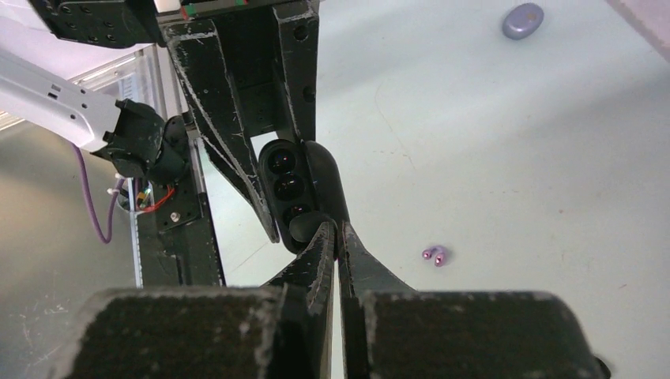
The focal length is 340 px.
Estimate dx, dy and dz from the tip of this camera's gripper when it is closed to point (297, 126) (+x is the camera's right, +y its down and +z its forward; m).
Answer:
(-0.022, -0.053, 0.040)

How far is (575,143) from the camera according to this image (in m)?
0.462

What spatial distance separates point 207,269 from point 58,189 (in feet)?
1.116

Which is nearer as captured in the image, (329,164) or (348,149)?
(329,164)

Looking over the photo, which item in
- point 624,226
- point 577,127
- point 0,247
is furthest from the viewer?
point 0,247

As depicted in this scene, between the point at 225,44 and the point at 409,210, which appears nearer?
the point at 225,44

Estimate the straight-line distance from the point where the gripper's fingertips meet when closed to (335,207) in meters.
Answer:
0.026

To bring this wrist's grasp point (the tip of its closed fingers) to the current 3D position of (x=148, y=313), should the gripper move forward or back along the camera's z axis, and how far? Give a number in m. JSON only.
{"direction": "back", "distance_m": 0.117}

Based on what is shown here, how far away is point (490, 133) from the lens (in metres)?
0.489

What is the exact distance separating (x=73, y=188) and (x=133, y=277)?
0.224 metres

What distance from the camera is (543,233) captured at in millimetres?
428

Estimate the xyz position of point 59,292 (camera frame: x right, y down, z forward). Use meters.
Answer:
(-0.427, 0.156, 0.517)

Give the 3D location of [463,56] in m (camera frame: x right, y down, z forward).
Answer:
(0.203, -0.217, 0.545)

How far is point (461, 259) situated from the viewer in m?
0.434

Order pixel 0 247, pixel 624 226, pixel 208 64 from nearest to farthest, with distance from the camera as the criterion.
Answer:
pixel 208 64
pixel 624 226
pixel 0 247

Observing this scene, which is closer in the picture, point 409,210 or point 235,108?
point 235,108

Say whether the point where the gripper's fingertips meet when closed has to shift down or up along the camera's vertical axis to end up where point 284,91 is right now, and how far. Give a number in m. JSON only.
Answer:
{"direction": "up", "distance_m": 0.072}

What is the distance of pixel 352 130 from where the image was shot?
53.1 centimetres

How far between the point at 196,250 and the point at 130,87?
1.240ft

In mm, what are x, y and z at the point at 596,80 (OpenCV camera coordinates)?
(378, -160, 490)

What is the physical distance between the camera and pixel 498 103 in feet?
1.654

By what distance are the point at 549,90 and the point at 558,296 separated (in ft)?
0.969

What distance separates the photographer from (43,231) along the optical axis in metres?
0.564

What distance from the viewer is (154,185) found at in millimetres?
542

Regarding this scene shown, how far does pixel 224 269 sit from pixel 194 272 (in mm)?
45

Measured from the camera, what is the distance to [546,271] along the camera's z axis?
1.351 feet

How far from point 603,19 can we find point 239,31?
2.022 ft
